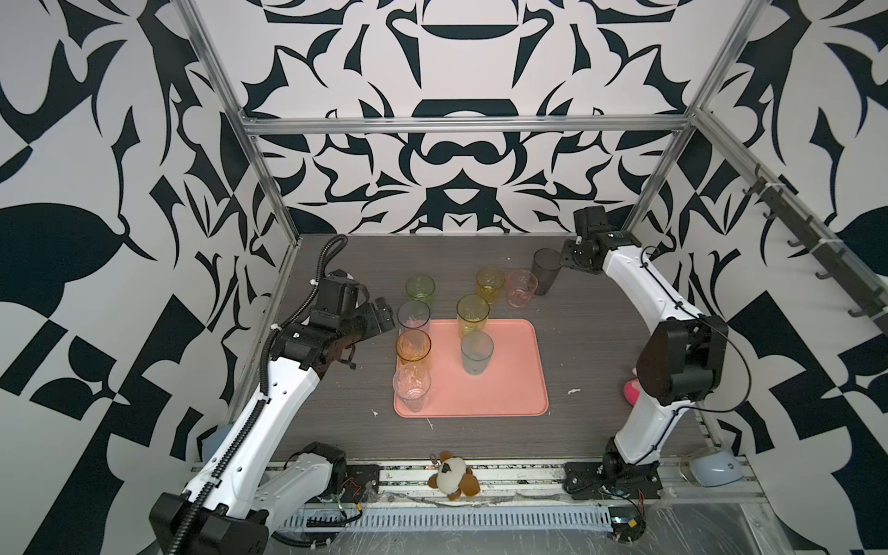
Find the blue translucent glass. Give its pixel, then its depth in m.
(410, 313), 0.881 m
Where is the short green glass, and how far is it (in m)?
(418, 286), 1.024 m
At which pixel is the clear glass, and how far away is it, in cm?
(414, 387), 87.9 cm
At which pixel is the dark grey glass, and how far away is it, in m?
(548, 262), 0.991 m
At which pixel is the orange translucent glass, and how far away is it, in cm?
(411, 347), 88.4 cm
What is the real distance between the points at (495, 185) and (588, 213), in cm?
46.6
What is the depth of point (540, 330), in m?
1.002
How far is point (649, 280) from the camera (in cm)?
57.0
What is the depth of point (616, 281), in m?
0.638
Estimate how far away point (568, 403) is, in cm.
87.6
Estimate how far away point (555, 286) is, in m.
1.051
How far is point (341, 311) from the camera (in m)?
0.575
